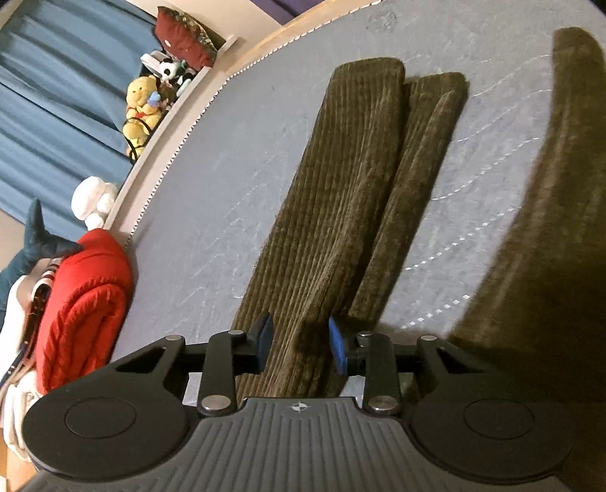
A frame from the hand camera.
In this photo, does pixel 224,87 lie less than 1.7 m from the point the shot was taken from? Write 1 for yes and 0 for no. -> 1
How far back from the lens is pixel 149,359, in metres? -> 0.080
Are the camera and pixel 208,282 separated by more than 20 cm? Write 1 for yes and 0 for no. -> 1
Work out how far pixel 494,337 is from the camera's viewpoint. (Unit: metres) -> 0.128
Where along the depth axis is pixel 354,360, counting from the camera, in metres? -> 0.092
